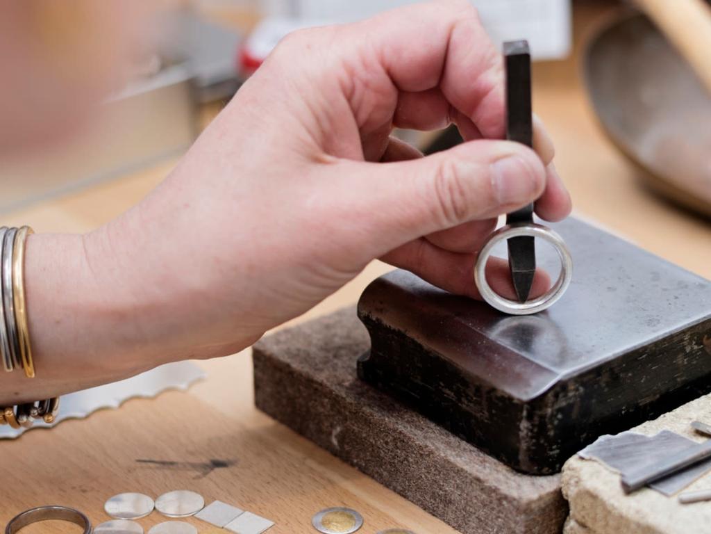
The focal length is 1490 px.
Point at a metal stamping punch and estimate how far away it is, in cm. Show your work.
Position in the image: (523, 215)
Edge pixels: (516, 40), (523, 314)
Size in the image = sqrt((523 - 516)**2 + (314 - 40)**2) = 274 px
Real size ~ 7.2 cm
Depth = focal length * real size / size in the image = 1490 * 7.2 / 274 = 39.2 cm
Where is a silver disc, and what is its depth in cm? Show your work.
Position in the image: (128, 505)
Edge pixels: (104, 507), (153, 505)
Size in the image = sqrt((153 - 104)**2 + (507 - 505)**2) = 49 px
Real size ~ 1.4 cm
Depth = focal length * real size / size in the image = 1490 * 1.4 / 49 = 42.6 cm
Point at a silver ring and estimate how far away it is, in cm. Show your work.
Position in the image: (534, 302)
Edge pixels: (480, 293), (566, 246)
Size in the image = sqrt((566 - 480)**2 + (293 - 246)**2) = 98 px
Real size ~ 2.6 cm
Depth = focal length * real size / size in the image = 1490 * 2.6 / 98 = 39.5 cm
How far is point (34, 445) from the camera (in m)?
0.438
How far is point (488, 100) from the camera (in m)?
0.411
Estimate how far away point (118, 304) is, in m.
0.384
